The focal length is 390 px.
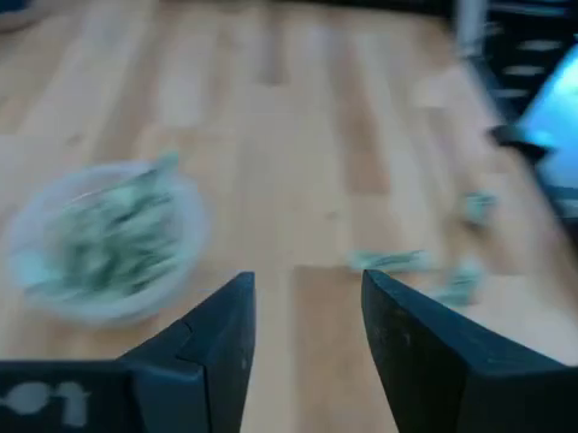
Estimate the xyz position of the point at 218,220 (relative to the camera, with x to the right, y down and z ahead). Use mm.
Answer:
(-55, 3, 300)

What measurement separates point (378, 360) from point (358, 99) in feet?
1.239

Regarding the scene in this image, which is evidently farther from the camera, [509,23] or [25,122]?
[509,23]

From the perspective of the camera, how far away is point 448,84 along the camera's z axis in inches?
18.70

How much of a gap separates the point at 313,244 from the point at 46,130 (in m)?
0.258

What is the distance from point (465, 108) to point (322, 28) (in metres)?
0.221

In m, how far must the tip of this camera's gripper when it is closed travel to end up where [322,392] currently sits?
0.147

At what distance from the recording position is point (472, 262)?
30.4 centimetres

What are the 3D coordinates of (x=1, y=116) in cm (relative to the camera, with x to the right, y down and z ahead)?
(-26.1, -9.1, 34.4)

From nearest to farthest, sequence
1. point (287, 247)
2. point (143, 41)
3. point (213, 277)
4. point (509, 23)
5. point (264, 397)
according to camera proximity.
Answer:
point (264, 397), point (213, 277), point (287, 247), point (143, 41), point (509, 23)

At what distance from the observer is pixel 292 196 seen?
326 millimetres

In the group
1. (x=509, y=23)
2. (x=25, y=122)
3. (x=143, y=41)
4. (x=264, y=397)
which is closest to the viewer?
(x=264, y=397)

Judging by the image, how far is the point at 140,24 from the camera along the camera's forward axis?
1.569 feet

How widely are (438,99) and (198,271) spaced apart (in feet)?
1.123

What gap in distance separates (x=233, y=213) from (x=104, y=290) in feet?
0.399

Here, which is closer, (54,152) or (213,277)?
(213,277)

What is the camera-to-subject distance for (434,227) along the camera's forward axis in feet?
1.063

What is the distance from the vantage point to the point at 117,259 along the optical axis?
21.7 centimetres

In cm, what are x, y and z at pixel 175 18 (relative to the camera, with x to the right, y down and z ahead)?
(-14.7, -25.5, 49.8)

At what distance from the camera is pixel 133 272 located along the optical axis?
217 mm

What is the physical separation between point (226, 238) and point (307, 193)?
8.2 cm

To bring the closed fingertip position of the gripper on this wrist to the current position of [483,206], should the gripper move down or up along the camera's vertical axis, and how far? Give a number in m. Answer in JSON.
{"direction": "up", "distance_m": 0.029}

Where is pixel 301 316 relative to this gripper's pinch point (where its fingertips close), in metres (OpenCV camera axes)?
(0.001, 0.046, 0.149)

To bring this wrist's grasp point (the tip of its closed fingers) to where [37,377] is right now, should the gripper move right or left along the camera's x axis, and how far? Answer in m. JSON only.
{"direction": "left", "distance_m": 0.029}

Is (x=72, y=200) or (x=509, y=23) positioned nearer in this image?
(x=72, y=200)

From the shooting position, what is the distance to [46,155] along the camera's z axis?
1.052 feet

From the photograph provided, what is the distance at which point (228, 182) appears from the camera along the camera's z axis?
327 mm
